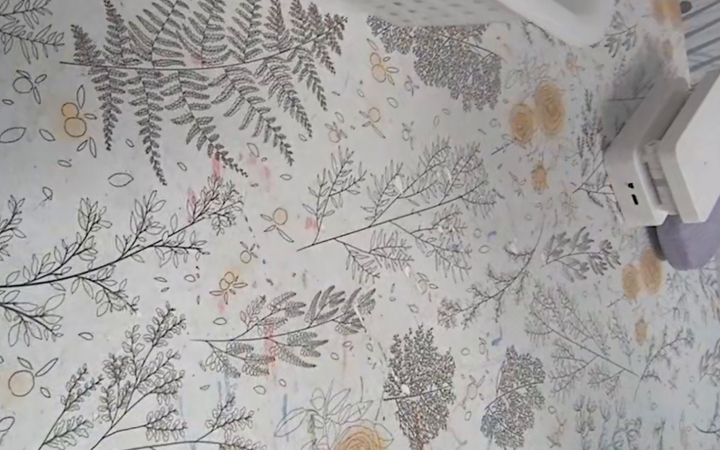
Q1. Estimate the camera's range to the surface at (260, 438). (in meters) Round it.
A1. around 0.28 m

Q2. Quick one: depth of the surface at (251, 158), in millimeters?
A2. around 281 mm

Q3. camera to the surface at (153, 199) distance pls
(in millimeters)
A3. around 243 mm

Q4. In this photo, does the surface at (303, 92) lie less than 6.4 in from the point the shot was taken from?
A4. no

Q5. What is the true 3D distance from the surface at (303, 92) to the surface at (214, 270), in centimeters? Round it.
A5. around 10 cm

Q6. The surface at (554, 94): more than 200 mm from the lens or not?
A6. yes

